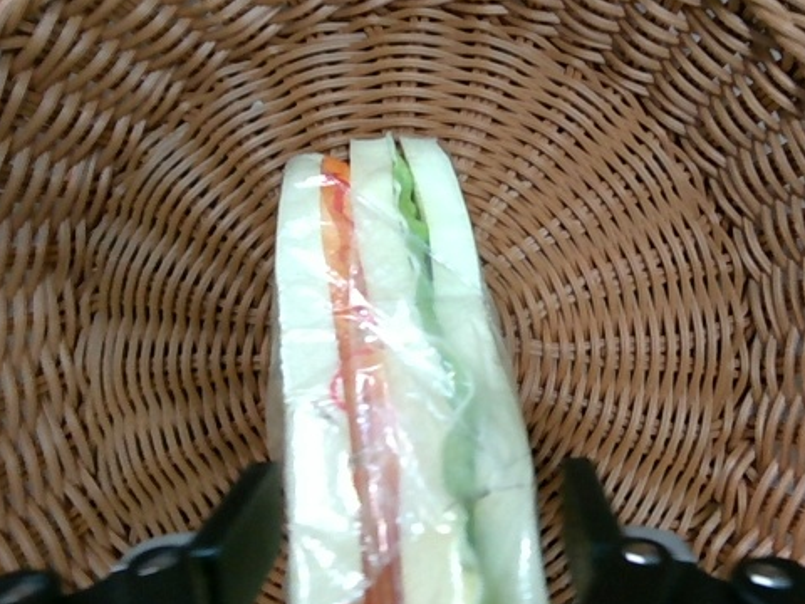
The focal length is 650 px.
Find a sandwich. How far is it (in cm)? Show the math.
Location: (399, 403)
Opposite edges: (281, 394), (511, 382)
Size in the image = sqrt((511 - 281)**2 + (394 - 382)**2) = 230 px
Physical size ~ 5.0 cm
Depth = focal length * physical size / size in the image = 650 * 5.0 / 230 = 14.1 cm
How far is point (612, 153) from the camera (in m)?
0.212
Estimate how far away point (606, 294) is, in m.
0.211
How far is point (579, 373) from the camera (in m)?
0.210
